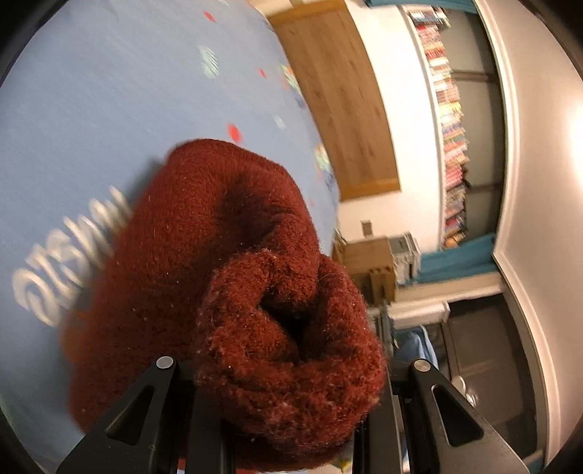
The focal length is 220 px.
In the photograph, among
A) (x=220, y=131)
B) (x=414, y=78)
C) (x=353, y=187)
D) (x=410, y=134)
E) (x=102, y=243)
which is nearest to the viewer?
(x=102, y=243)

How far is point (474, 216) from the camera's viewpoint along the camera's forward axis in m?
1.766

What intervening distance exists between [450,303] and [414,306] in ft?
2.107

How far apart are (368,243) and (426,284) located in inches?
29.69

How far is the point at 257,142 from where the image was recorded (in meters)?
0.570

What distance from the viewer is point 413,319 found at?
1905 millimetres

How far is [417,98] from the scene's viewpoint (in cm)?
118.5

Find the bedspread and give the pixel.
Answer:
(91, 109)

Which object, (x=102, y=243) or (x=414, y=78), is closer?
(x=102, y=243)

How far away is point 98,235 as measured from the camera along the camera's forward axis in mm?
178

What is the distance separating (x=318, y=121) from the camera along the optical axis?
4.656 feet

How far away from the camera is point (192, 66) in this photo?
0.323 metres

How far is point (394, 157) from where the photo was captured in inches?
58.76

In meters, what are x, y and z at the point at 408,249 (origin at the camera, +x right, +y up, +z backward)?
(0.988, -0.031, -1.744)

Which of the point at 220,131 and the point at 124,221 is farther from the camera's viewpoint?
the point at 220,131

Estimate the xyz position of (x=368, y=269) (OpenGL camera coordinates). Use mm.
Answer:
(621, -193, -1746)

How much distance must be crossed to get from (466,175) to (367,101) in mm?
1164

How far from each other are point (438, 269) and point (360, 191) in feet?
3.690

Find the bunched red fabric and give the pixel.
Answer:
[287,346]
